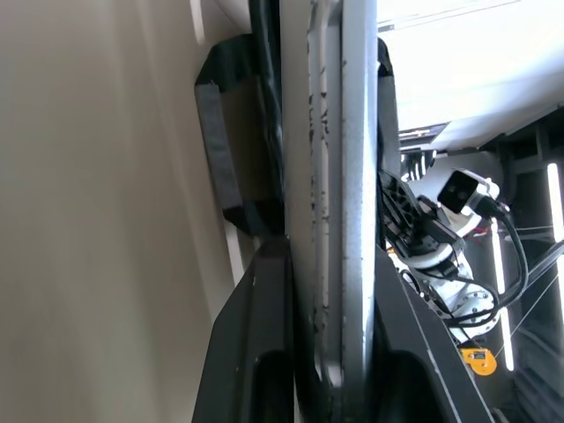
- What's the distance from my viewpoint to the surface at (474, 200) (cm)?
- About 33.4 cm
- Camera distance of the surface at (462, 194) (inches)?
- About 13.6 in
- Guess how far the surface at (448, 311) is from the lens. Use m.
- About 0.429 m
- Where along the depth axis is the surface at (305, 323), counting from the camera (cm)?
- About 6.6 cm
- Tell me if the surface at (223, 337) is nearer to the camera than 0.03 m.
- No
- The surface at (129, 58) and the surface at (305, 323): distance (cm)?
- About 16.1 cm
